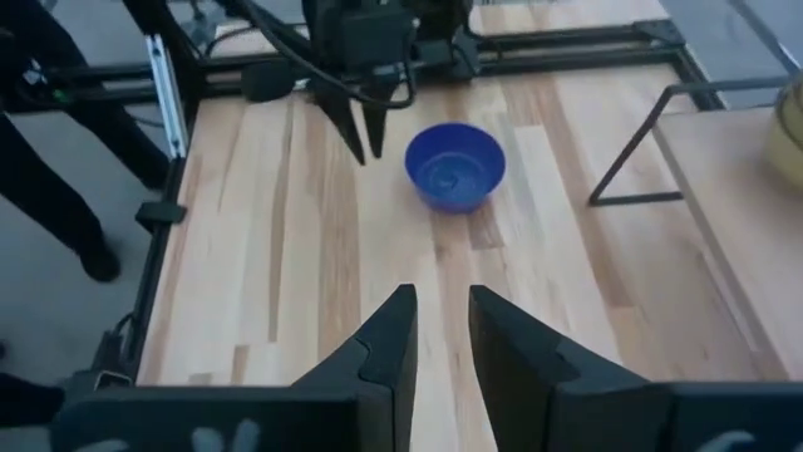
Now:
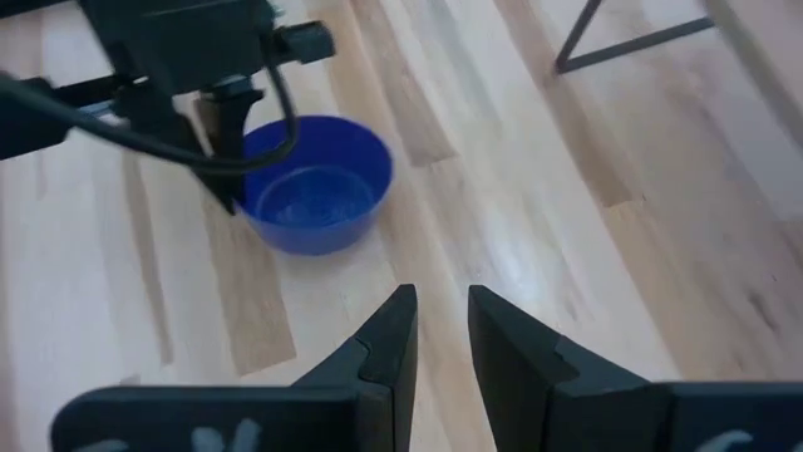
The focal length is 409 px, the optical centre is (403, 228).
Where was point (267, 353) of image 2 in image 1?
hidden
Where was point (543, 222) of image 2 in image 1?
[561, 308]
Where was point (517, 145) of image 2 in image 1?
[551, 249]
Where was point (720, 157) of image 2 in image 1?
[708, 292]
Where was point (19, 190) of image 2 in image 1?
[206, 202]
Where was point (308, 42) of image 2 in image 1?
moved
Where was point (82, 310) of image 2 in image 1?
[224, 290]
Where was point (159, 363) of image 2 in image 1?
[266, 339]
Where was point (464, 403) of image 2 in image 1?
[476, 425]
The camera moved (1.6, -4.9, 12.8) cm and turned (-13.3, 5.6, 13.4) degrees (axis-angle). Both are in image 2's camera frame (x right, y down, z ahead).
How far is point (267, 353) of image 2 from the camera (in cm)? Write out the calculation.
Same point in image 1: hidden, so can't triangulate
Estimated depth ≈ 30.3 cm
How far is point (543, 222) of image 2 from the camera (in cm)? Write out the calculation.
Same point in image 1: (561, 308)
Lens distortion: small
With the camera's turn undone = (561, 308) rotated by (13.3, -5.6, -13.4) degrees = (518, 179)
Shift in y = 179 - 222 = -43 px
Pixels from centre = 179 - 228 = -49 px
Depth = (focal length * move down - pixels from centre * move ahead) / shift = (409 * (-4.9) - (-49) * 12.8) / (-43) = (-2004.1 - (-627.2)) / (-43) = -1376.9 / (-43) = 32.0 cm
